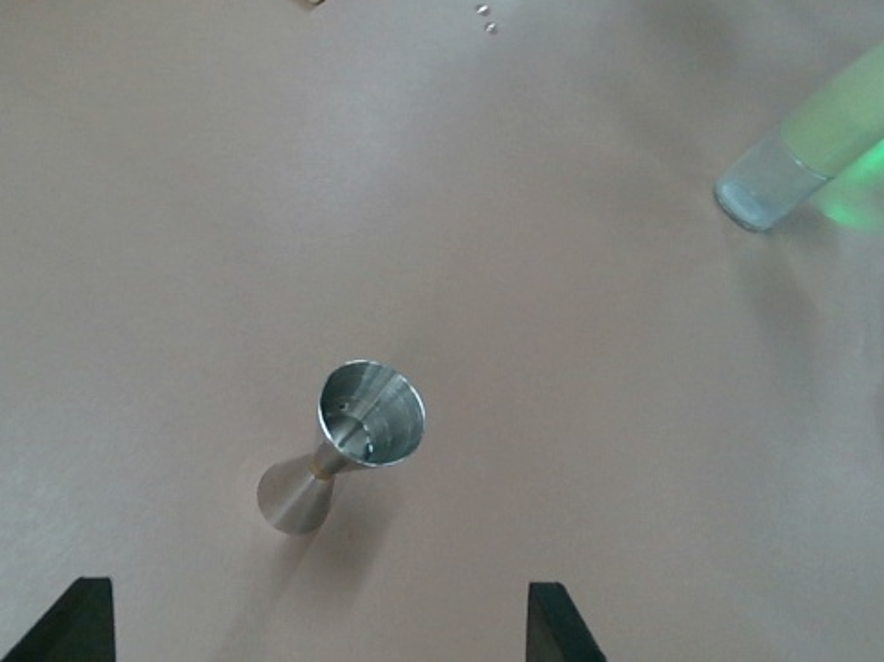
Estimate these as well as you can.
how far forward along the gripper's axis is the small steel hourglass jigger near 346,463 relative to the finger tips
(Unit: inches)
4.9
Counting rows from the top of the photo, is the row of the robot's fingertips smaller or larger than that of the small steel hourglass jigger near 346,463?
larger
